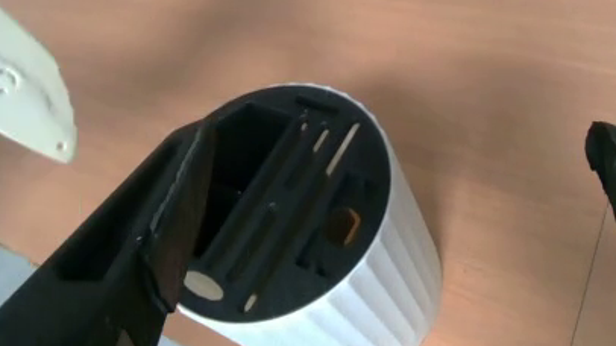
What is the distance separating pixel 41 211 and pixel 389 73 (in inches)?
17.10

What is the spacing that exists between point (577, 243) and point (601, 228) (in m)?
0.025

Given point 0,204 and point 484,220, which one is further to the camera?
point 0,204

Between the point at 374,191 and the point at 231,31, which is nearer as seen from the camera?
the point at 374,191

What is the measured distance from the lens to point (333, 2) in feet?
2.104

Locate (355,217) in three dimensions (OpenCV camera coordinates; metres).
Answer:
(0.025, 0.023, 0.255)

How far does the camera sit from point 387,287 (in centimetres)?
28.1

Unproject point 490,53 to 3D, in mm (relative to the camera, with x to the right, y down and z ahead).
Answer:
(200, -131, 518)

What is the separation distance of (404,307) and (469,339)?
0.344 ft

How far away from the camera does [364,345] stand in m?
0.313

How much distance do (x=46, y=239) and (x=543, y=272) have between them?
524 mm

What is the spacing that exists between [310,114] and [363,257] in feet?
0.316

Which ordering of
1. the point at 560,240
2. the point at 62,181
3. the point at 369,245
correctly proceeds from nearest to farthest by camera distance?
the point at 369,245 → the point at 560,240 → the point at 62,181

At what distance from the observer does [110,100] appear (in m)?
0.679

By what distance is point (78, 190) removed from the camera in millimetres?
614

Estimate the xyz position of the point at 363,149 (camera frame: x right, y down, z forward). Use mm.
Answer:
(31, -13, 271)

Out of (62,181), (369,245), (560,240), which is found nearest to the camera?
(369,245)

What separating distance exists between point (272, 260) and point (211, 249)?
35 millimetres

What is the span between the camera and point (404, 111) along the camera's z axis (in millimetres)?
516

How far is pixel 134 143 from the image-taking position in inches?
24.48

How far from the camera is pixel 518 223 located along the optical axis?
0.420 m

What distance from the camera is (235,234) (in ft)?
0.891

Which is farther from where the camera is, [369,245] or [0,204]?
[0,204]
